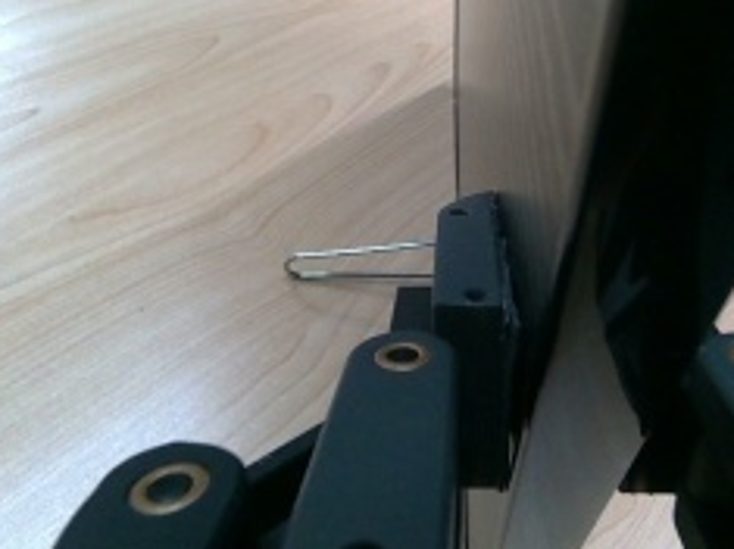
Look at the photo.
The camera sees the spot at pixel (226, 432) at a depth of 24.8cm.
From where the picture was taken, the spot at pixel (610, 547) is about 25.2cm away.
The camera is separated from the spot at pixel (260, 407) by 25.6cm.
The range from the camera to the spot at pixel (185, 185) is 30.4cm.
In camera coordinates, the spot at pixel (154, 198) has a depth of 29.7cm.
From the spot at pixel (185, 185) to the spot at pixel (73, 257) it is 5.5cm.
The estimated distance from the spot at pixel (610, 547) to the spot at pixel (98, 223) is 23.6cm.
